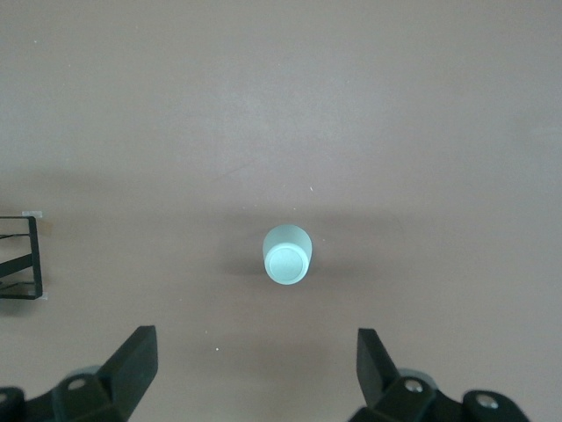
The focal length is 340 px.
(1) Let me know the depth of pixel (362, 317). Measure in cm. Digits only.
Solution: 53.5
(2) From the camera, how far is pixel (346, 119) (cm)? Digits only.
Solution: 49.0
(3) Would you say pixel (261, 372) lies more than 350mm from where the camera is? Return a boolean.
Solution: true
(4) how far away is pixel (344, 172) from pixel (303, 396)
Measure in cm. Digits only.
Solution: 37.2
